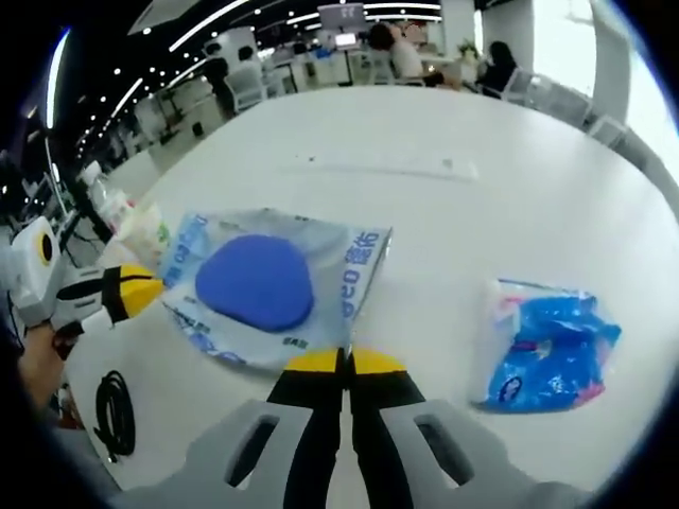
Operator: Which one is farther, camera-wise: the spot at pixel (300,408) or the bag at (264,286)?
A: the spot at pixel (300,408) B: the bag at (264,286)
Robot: B
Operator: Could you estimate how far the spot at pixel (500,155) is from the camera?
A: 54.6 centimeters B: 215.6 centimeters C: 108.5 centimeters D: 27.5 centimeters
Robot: D
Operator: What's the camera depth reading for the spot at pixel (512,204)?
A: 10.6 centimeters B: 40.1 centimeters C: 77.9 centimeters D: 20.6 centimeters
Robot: D
